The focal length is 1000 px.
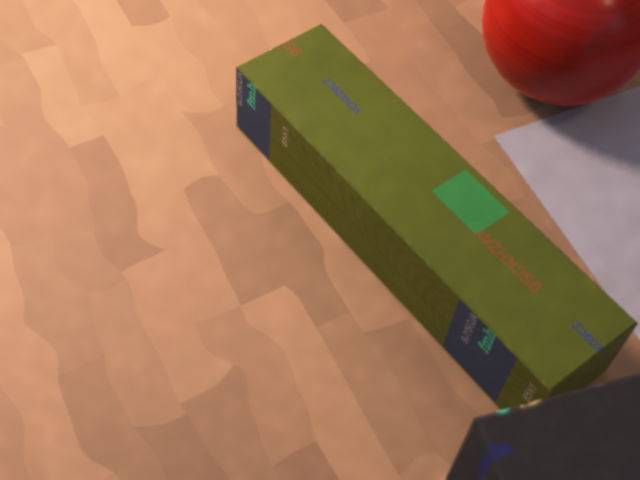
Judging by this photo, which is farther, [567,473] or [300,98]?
[300,98]

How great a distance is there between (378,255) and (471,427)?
0.188 metres

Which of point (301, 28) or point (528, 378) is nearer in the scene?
point (528, 378)

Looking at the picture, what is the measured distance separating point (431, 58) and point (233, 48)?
0.092 metres

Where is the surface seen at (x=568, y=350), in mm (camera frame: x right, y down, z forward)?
(84, 37, 338)

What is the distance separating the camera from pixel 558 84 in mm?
415

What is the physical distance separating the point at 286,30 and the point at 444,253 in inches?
6.41

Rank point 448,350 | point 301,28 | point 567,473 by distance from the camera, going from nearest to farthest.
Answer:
point 567,473, point 448,350, point 301,28

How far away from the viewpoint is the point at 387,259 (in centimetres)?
37.8

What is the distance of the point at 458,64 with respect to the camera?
0.462m

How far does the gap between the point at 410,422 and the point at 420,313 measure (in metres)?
0.042

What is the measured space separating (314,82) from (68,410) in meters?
0.158

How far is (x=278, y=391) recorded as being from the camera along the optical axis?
364mm

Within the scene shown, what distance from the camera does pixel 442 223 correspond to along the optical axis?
1.195ft

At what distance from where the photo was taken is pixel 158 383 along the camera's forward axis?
1.190 feet

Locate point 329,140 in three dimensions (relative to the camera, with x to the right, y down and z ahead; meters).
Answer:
(0.004, -0.038, 0.383)

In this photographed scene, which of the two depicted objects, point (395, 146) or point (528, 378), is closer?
point (528, 378)

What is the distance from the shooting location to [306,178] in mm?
401

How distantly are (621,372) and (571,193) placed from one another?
8.4cm

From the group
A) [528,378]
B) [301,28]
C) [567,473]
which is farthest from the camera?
[301,28]

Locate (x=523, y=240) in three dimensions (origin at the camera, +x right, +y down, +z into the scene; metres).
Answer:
(0.074, 0.000, 0.362)

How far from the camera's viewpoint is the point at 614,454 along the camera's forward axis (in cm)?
19.1

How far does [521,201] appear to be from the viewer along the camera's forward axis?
0.420m
